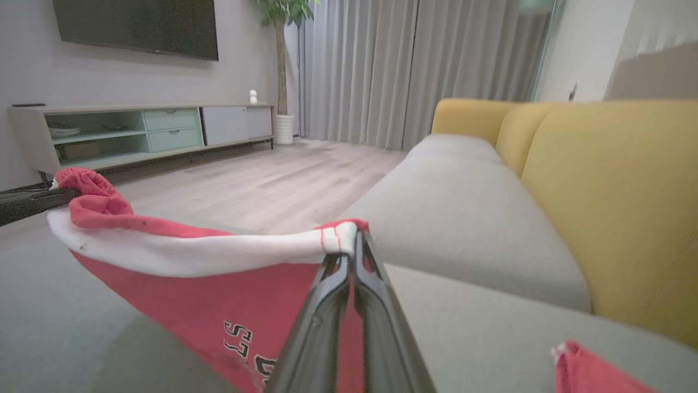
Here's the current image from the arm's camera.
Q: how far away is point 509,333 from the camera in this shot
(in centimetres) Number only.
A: 31
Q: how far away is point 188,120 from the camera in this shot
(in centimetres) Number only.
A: 208
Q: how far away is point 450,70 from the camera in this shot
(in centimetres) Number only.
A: 312
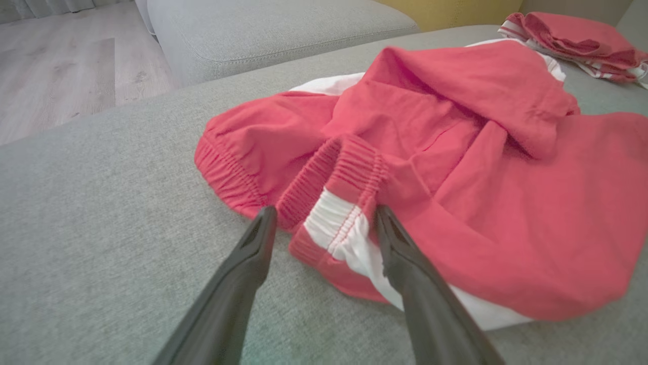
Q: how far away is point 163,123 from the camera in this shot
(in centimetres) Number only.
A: 20
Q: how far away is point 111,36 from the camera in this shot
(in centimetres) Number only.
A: 157
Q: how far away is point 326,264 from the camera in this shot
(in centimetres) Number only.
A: 10
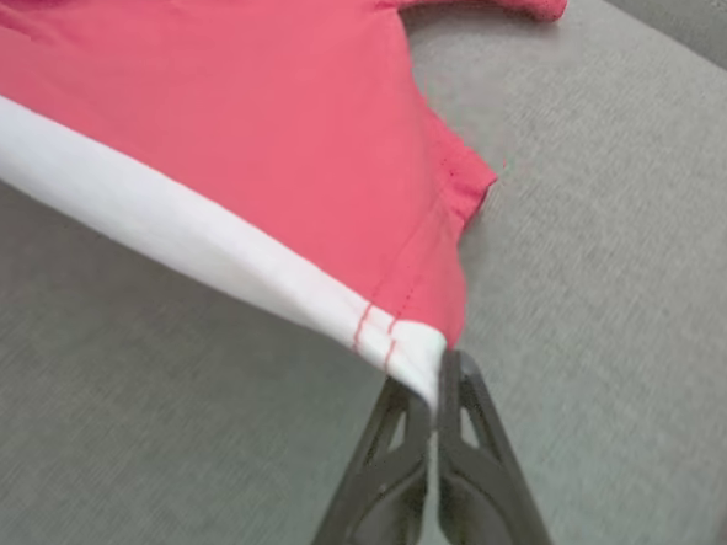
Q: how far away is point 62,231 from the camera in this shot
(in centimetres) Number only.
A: 22
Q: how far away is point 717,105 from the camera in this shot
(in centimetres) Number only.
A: 30
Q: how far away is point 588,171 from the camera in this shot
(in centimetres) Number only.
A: 25
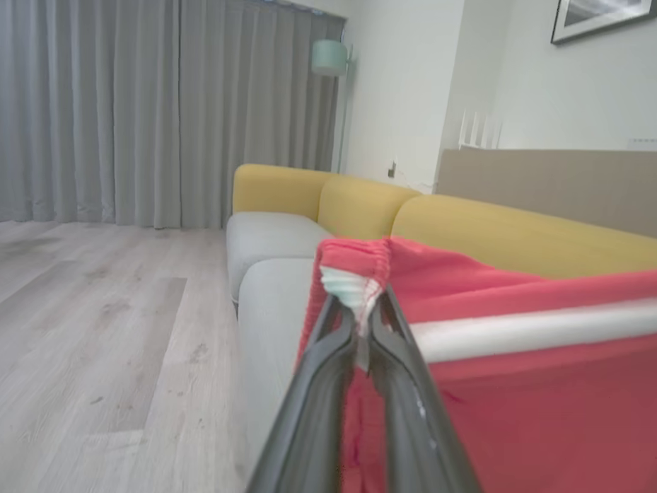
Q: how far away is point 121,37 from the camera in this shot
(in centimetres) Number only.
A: 284
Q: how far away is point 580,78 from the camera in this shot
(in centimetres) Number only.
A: 127
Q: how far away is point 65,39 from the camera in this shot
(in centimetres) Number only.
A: 278
